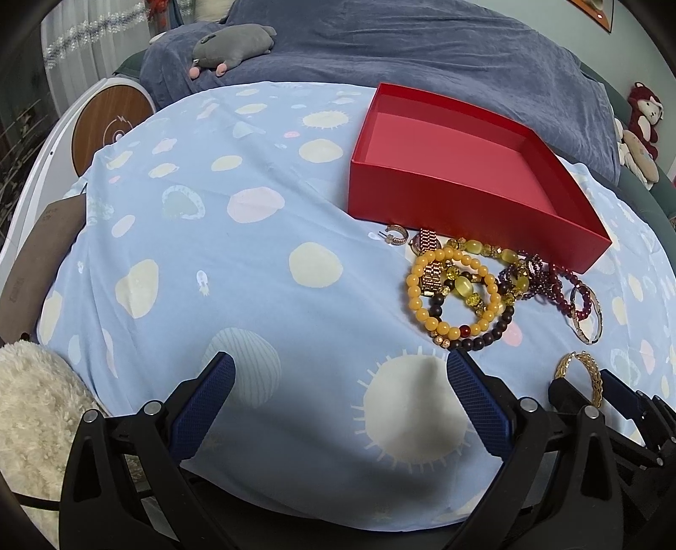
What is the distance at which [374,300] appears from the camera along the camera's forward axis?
0.151m

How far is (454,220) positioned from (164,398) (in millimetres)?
216

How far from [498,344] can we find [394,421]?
8.2 cm

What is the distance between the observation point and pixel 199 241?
171 mm

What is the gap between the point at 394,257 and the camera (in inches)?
6.67

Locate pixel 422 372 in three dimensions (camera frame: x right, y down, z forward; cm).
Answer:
(4.5, 5.2, 12.7)

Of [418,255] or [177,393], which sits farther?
[418,255]

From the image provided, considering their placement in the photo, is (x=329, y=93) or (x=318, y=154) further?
(x=329, y=93)

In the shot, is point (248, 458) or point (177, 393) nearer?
point (177, 393)

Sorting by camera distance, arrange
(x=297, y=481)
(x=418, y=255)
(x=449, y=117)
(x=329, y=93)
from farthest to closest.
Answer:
1. (x=329, y=93)
2. (x=449, y=117)
3. (x=418, y=255)
4. (x=297, y=481)

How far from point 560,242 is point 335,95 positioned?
0.397m

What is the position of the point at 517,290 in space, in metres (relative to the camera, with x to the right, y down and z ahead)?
(0.122, 0.010, 0.147)

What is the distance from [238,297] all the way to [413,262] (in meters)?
0.114

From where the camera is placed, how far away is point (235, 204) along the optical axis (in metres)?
0.195

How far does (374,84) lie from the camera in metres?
0.700

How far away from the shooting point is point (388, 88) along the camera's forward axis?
286 millimetres

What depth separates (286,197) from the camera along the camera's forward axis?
0.200 m

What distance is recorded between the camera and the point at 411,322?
5.68 inches

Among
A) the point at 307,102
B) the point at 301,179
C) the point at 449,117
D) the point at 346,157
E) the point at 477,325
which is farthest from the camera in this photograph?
the point at 307,102

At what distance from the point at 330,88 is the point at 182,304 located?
45.5cm

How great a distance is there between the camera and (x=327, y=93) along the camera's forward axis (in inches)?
14.72

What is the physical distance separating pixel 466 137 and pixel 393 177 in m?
0.243

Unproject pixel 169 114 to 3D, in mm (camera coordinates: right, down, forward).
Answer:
(-326, -310, 355)
